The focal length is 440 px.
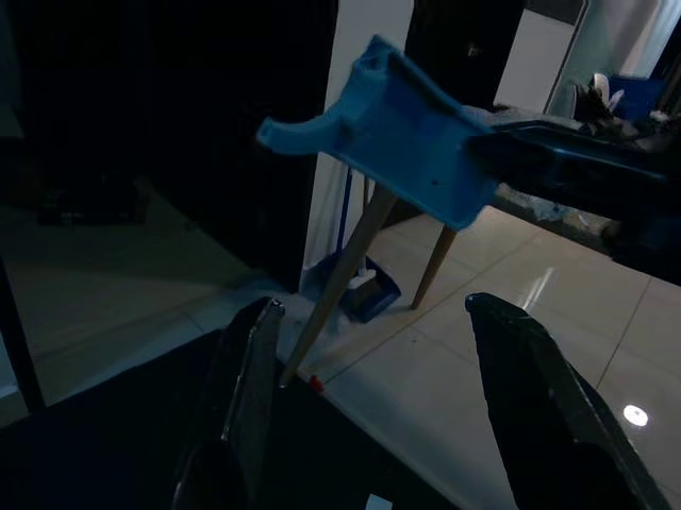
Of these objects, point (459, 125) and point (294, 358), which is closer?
point (459, 125)

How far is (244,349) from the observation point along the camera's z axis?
0.275 feet

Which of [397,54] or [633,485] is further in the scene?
[397,54]

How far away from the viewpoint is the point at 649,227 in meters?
0.18

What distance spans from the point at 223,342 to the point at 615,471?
0.07m

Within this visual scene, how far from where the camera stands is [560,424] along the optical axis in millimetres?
69

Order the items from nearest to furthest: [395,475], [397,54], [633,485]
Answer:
[633,485] < [397,54] < [395,475]

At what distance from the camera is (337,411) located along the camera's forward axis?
95.7 centimetres

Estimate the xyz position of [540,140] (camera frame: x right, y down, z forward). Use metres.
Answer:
(0.088, -0.050, 0.192)

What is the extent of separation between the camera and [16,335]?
0.86m

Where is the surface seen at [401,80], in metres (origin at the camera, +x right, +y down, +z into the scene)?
(0.028, -0.081, 0.202)

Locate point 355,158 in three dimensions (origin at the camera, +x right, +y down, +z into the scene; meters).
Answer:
(0.007, -0.047, 0.216)

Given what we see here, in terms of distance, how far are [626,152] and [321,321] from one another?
2.572 ft

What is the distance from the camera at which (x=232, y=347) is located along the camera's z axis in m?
0.08

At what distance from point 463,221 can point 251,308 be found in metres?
0.16

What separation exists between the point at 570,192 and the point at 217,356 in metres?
0.17

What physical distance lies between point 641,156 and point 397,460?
85.5 cm

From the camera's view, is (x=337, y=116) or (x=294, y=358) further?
(x=294, y=358)

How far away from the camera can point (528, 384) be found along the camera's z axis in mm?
78

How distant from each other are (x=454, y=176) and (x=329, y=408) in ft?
2.73

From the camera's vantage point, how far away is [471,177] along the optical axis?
0.737ft

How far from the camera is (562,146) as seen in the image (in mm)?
186

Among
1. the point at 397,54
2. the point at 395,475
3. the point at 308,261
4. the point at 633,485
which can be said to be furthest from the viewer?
the point at 308,261
